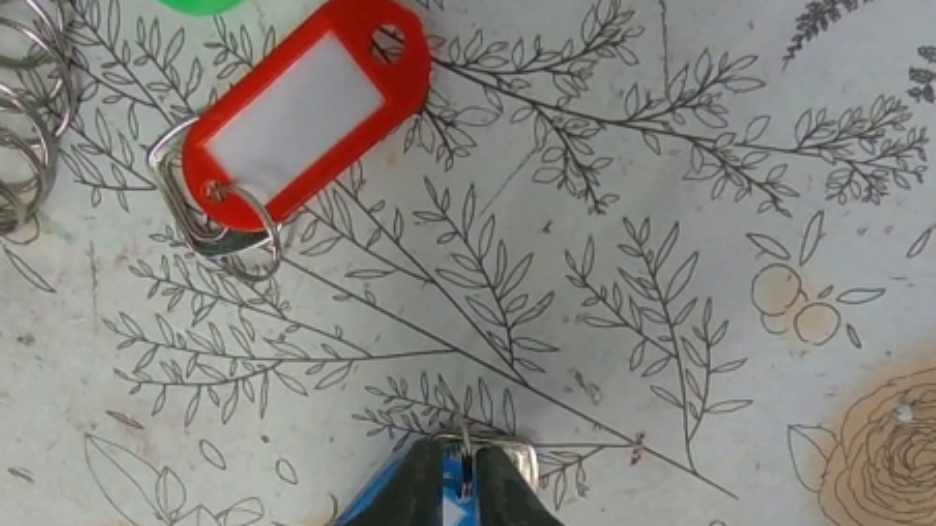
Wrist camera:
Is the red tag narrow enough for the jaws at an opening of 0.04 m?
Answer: yes
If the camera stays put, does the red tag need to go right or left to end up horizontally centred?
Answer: right
